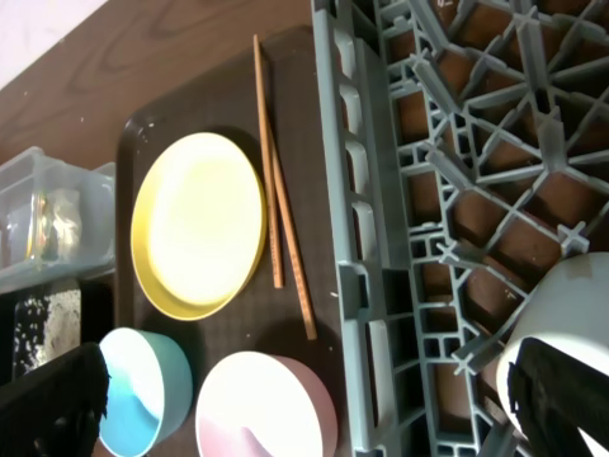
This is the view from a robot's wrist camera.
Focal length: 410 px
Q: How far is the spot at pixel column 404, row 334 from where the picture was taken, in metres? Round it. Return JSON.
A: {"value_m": 0.27}
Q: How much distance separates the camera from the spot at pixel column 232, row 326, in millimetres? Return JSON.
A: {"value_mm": 385}
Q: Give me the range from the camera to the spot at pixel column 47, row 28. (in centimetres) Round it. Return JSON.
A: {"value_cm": 63}
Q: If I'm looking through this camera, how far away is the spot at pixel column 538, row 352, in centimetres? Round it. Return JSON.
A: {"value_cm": 9}
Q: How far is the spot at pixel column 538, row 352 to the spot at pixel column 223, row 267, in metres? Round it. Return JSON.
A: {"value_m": 0.34}
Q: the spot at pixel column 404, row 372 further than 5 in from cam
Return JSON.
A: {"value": true}
